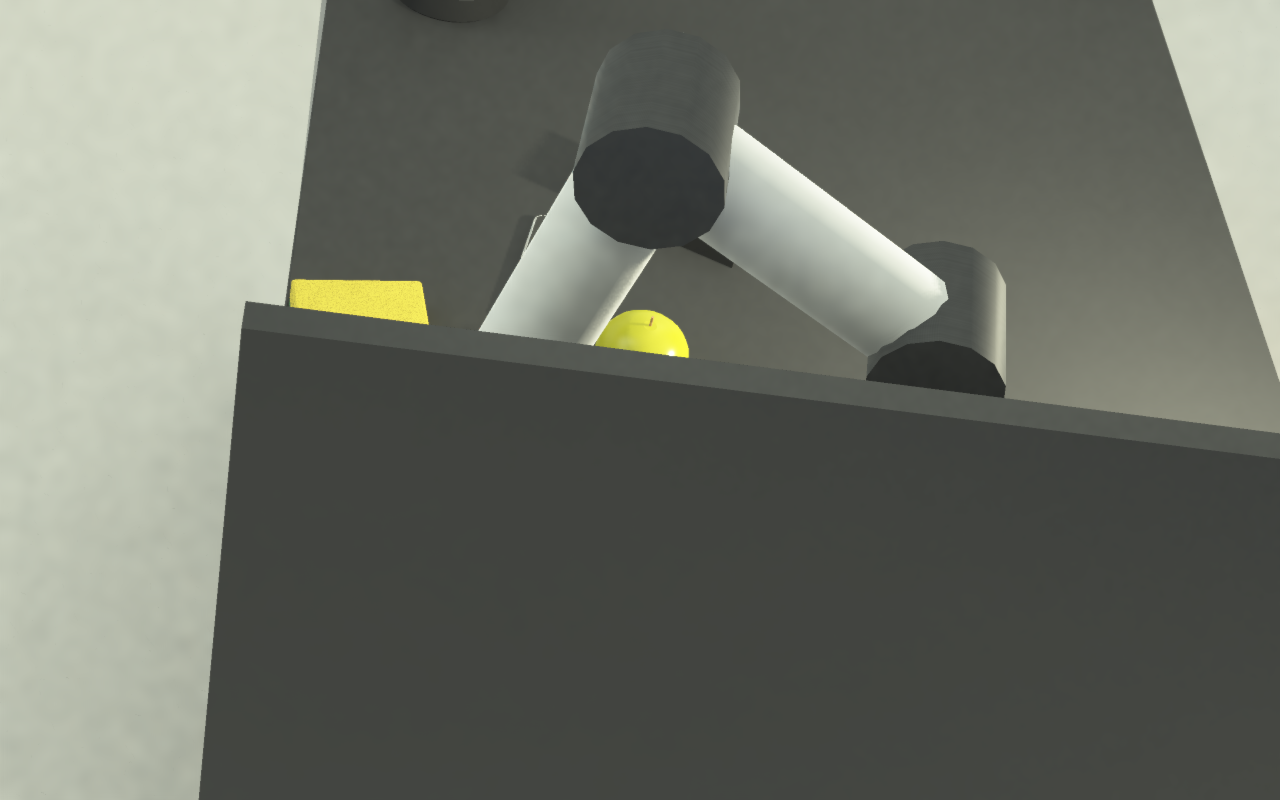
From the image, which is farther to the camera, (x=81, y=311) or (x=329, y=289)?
(x=81, y=311)

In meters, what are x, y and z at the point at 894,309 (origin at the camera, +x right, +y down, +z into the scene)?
(0.157, -0.056, 1.265)

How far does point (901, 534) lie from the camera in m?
1.17

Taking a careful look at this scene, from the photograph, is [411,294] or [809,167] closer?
[411,294]

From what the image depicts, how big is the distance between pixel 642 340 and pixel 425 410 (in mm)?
667

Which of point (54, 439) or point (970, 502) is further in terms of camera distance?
point (54, 439)

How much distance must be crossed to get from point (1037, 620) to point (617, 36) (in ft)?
3.58

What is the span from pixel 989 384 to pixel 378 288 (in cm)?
67.9

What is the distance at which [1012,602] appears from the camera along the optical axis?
1220 mm

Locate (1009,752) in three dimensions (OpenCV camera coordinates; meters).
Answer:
(0.241, 0.230, 1.335)

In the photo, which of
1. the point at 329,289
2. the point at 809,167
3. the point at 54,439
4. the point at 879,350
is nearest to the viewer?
the point at 879,350

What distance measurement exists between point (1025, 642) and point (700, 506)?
241mm

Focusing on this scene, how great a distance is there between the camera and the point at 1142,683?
1283mm

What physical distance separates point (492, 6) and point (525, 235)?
0.33 meters

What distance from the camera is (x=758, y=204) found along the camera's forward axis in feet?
3.95

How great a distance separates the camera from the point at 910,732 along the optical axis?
1316 mm

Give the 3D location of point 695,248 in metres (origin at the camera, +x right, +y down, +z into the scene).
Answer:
(0.053, -0.144, 1.943)

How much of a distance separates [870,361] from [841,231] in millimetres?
98

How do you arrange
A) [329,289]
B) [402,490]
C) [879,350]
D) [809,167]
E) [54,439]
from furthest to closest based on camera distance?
[54,439] → [809,167] → [329,289] → [879,350] → [402,490]

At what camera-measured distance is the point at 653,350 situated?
1.74 m

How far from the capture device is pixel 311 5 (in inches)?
132.97

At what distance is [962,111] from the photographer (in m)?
2.19

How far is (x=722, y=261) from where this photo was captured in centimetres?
194.0
